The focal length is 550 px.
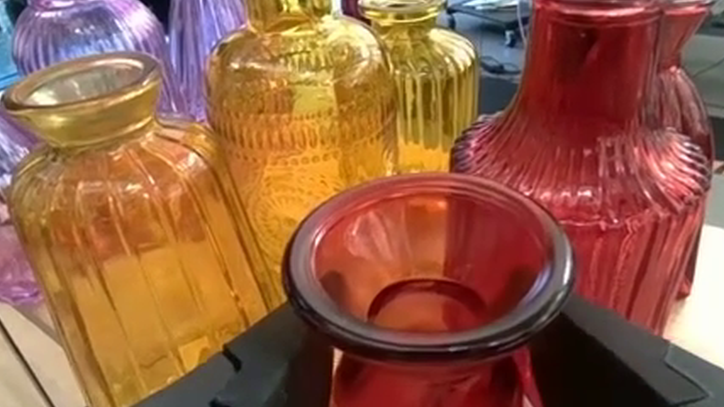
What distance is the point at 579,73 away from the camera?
0.111 meters

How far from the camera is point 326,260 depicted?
9.0 centimetres

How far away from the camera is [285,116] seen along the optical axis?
16.6cm

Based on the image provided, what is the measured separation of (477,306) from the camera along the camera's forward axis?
0.319 feet

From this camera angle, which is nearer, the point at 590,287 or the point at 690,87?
the point at 590,287

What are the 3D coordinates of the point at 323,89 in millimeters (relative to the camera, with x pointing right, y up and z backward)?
(-11, 34, -166)

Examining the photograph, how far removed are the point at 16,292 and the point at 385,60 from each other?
0.174 meters

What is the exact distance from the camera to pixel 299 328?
0.083 m

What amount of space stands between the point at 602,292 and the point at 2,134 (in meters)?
0.212

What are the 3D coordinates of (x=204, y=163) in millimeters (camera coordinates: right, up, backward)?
(-41, 10, -146)

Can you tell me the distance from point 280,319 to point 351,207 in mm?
22

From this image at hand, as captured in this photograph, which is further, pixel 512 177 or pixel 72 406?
pixel 72 406

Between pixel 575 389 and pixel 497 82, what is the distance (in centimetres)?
290.7

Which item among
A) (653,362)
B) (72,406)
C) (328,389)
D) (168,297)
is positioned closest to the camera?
(653,362)

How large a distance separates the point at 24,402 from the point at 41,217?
315 mm

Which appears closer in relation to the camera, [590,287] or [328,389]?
[328,389]

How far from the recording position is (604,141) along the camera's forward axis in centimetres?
11.5

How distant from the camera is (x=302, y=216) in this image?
0.180m

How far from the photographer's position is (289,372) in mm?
71

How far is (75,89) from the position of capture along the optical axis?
137 millimetres

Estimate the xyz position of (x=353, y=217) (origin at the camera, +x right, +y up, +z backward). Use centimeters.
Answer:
(-0.1, -0.3, -9.5)

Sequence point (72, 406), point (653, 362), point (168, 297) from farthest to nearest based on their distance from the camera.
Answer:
point (72, 406), point (168, 297), point (653, 362)

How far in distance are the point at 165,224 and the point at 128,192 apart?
0.011 metres
